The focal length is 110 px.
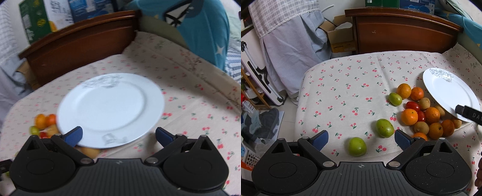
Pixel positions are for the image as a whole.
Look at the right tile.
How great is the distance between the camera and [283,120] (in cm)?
62.6

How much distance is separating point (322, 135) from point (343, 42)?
20.88 inches

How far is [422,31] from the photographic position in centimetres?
32.5

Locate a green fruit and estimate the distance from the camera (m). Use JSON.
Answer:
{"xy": [357, 146], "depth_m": 0.163}

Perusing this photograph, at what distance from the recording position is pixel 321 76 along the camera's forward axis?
31.2 centimetres

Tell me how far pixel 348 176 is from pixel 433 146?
7.6 cm

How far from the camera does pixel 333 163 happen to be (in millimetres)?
61

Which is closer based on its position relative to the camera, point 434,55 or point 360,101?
point 360,101

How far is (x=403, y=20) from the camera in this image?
0.996 ft

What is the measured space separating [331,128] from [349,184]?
0.17 meters

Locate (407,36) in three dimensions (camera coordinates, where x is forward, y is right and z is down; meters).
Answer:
(0.355, 0.180, -0.266)

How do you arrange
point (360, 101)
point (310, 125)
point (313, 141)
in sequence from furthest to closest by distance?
1. point (360, 101)
2. point (310, 125)
3. point (313, 141)

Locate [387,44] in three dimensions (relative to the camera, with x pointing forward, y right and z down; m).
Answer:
(0.396, 0.101, -0.237)

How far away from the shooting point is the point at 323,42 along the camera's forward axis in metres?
0.49

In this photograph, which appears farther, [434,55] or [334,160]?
[434,55]

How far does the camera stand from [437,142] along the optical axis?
0.08m

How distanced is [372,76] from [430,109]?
0.17m

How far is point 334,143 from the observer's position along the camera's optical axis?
7.56 inches
